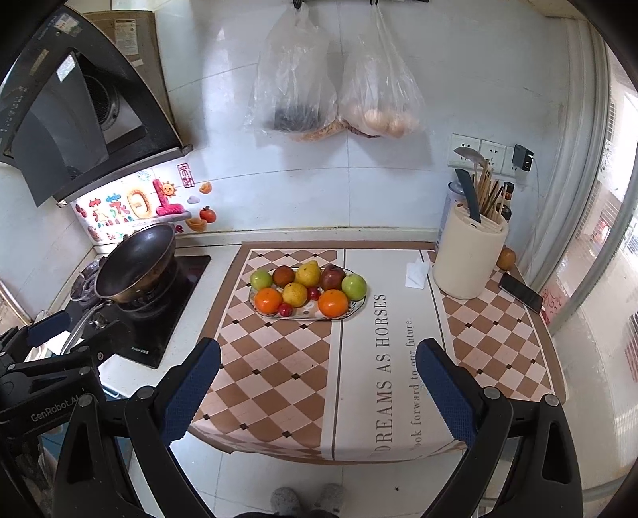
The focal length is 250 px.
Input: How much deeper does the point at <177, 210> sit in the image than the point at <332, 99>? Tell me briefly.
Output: The depth of the point at <177, 210> exceeds that of the point at <332, 99> by 0.298 metres.
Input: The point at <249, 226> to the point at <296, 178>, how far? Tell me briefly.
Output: Straight-line distance, the point at <249, 226> to the point at <296, 178>: 0.227 metres.
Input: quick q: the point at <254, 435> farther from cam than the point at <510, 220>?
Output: No.
